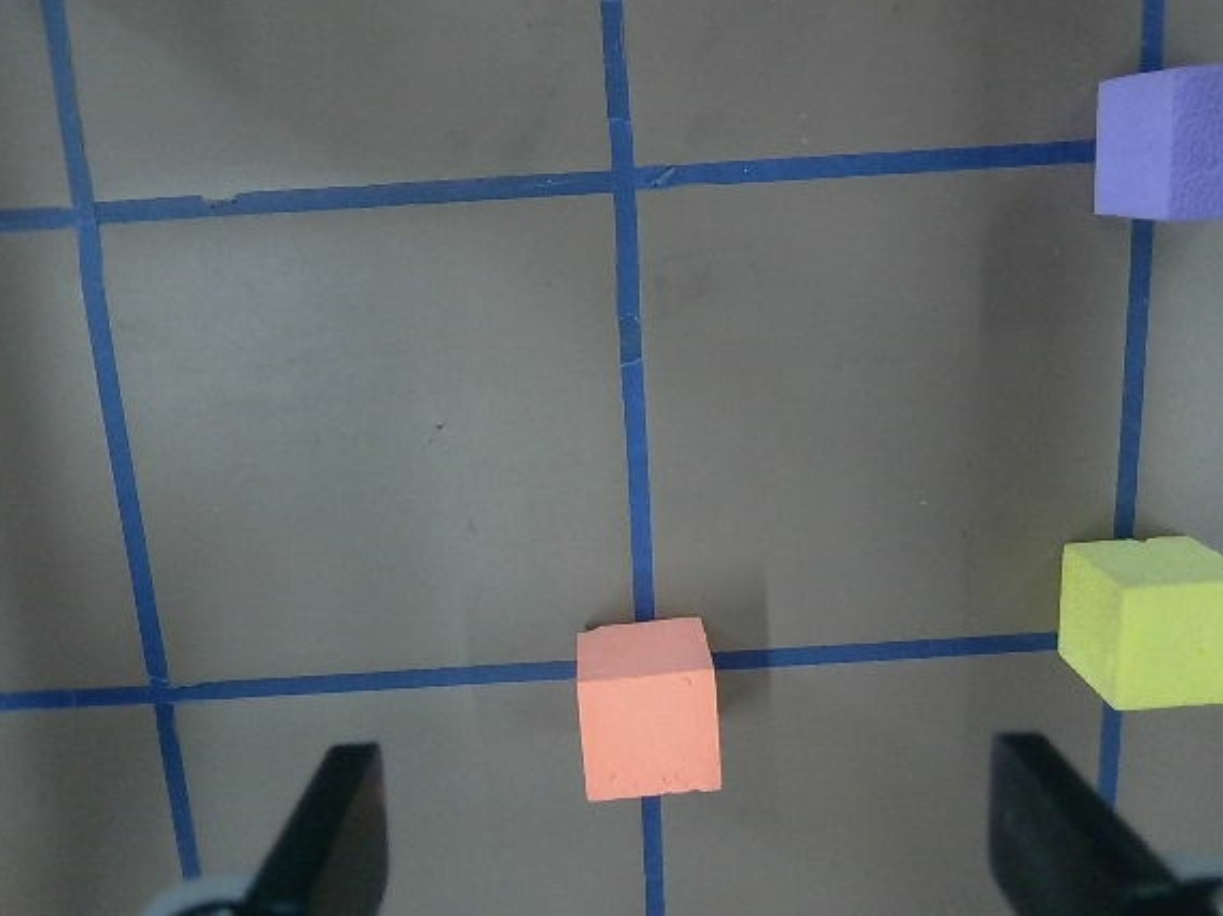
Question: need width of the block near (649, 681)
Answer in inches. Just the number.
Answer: 2.3

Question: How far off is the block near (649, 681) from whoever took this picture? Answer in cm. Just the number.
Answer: 43.1

